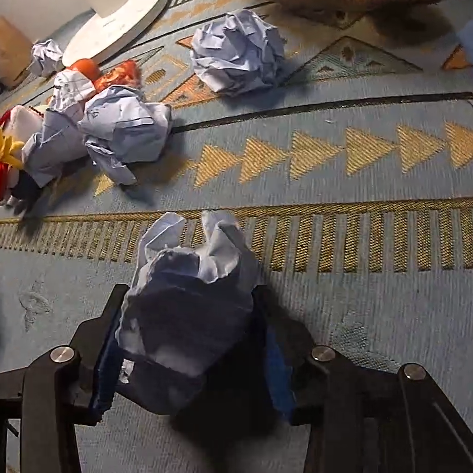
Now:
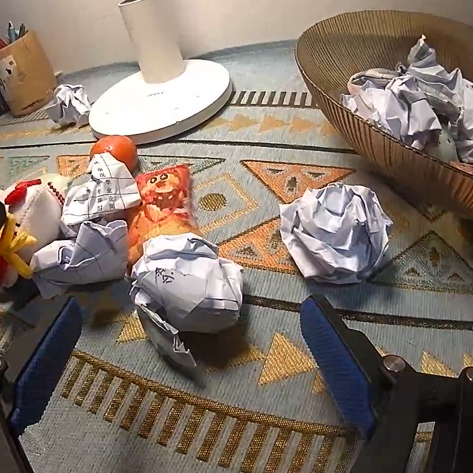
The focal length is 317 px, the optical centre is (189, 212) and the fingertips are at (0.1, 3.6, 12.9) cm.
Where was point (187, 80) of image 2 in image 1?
[130, 3]
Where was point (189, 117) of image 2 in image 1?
[132, 27]
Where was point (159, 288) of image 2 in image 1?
[96, 126]
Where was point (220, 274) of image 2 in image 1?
[137, 104]
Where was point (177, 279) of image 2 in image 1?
[101, 112]
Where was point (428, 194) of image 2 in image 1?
[324, 1]
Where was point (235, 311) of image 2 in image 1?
[153, 126]
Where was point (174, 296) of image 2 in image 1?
[102, 125]
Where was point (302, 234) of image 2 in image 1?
[200, 59]
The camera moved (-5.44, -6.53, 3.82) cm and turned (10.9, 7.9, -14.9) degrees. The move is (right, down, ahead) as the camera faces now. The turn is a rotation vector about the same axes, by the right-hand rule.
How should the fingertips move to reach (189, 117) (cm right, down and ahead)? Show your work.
Match in image 1: (132, 27)
Lens distortion: large, but it mostly cancels out here
With the camera's turn undone = (132, 27) rotated by (-10.9, -7.9, 14.9) degrees = (133, 84)
Shift in x = 133 − 189 = -56 px
Pixels from centre = 133 − 189 = -56 px
Depth = (focal length × move right − pixels from centre × move ahead) ÷ shift = (317 × (-5.44) − (-56) × 3.82) ÷ (-56) = (-1724.48 − (-213.92)) ÷ (-56) = -1510.56 ÷ (-56) = 27.0 cm
Right of the camera ≈ 0.0 cm
Down from the camera ≈ -8.4 cm
Offset = (right, down, depth) − fingertips = (0.0, -8.4, 27.0) − (0.1, 3.6, 12.9) = (-0.1, -12.0, 14.1) cm
Would the fingertips close on that exact spot? no
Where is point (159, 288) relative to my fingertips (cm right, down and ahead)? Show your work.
Match in image 1: (96, 126)
Lens distortion: too large to triangulate
Depth ≈ 13.2 cm
Right of the camera = (x − centre x) × depth ÷ focal length = (159 − 189) × 13.2 ÷ 317 = -1.2 cm
Down from the camera = (y − centre y) × depth ÷ focal length = (288 − 212) × 13.2 ÷ 317 = 3.2 cm
Offset = (right, down, depth) − fingertips = (-1.2, 3.2, 13.2) − (0.1, 3.6, 12.9) = (-1.3, -0.4, 0.3) cm
Would the fingertips close on that exact spot? yes
